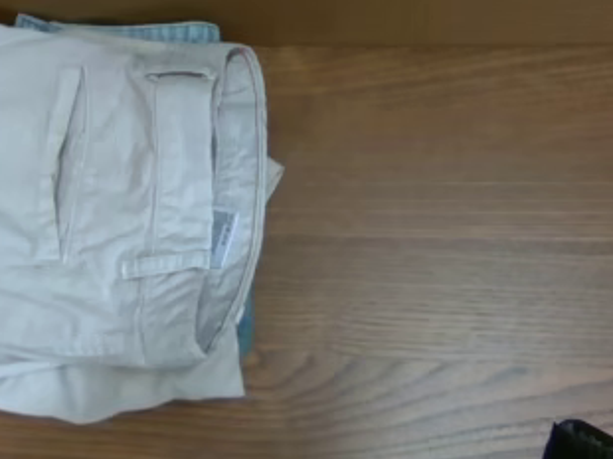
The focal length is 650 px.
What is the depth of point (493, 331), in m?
0.456
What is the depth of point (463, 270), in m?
0.472
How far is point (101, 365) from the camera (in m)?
0.415
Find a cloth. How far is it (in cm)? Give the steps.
Pixel: (78, 153)
Edges: (55, 416), (92, 32)
Span in pixels = sqrt((92 - 55)^2 + (416 - 32)^2) = 386 px
Physical span ≈ 26.7 cm
Distance = focal length * physical span / span in pixels = 650 * 26.7 / 386 = 45.0 cm
